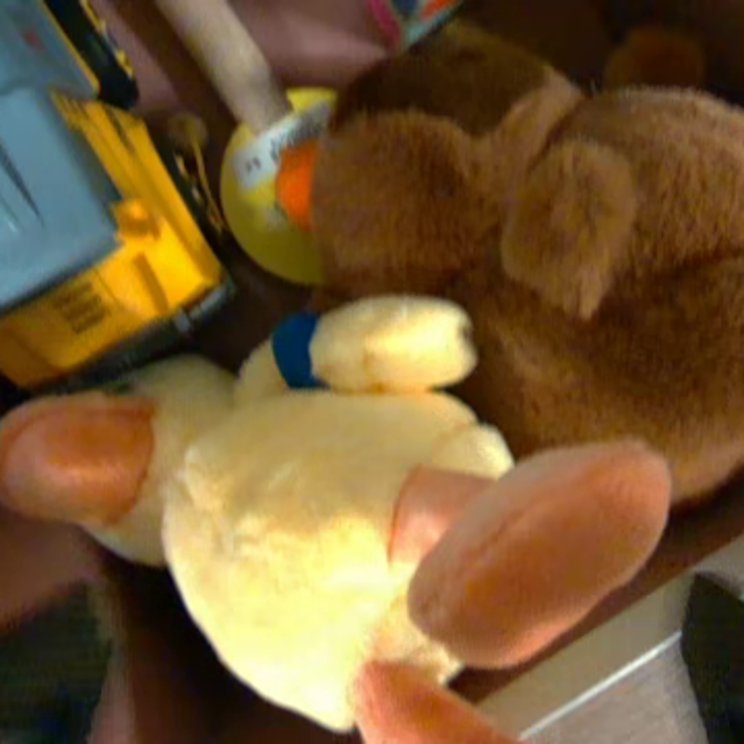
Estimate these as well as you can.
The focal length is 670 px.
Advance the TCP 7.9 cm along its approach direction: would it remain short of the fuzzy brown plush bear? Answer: No.
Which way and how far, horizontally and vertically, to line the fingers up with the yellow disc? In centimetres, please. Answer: 3.1 left, 2.6 up
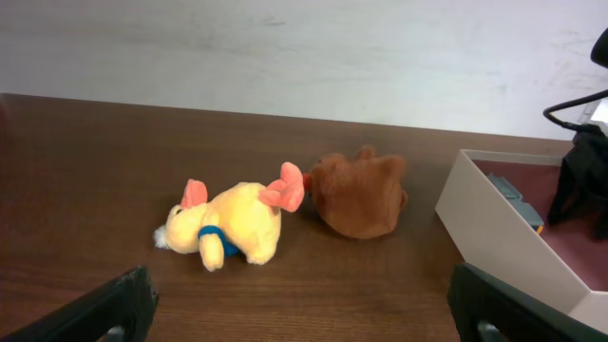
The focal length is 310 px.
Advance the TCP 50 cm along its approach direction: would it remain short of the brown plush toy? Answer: No.
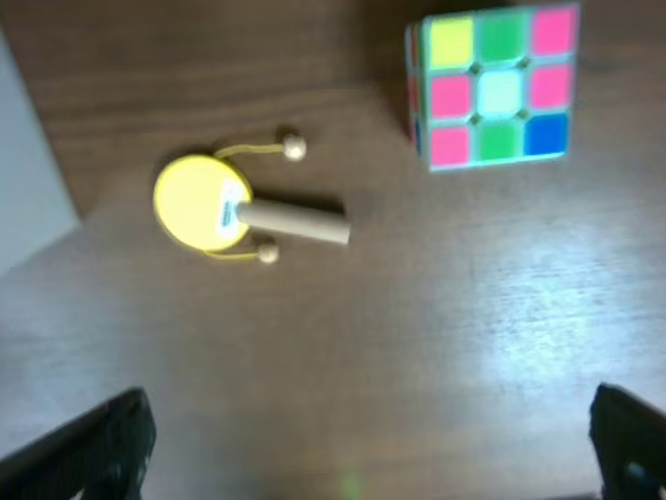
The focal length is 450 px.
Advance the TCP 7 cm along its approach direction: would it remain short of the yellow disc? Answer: Yes.
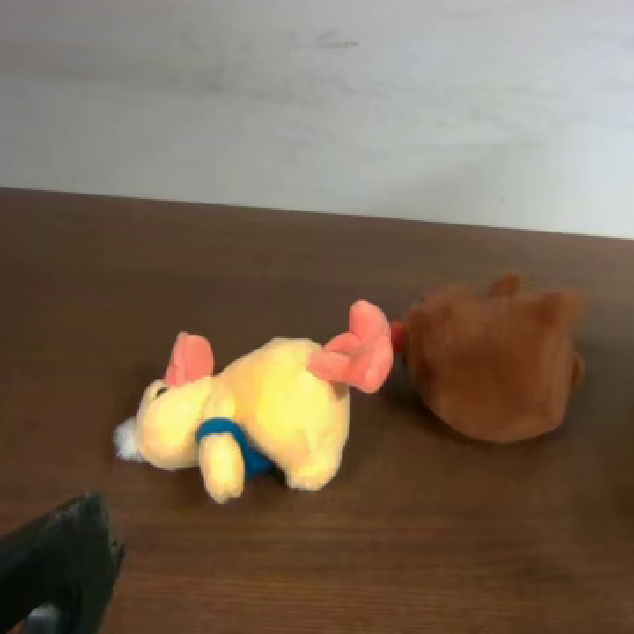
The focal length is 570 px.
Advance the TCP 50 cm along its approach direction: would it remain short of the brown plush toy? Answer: No.
